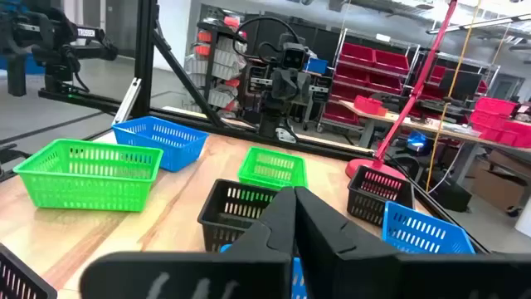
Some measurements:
Q1. To centre the green basket located at (75, 167) in a zoomed-in view, which direction should the image itself be dragged, right or left?
A1. Right

Q2. After spinning the image half a turn, is the black basket located at (369, 207) on the right-hand side?
A2. No

Q3. If arms enter from the left and right edges of the photo and the nearer arm always does the grasp, should the right arm take the black basket located at (369, 207)?
A3. Yes

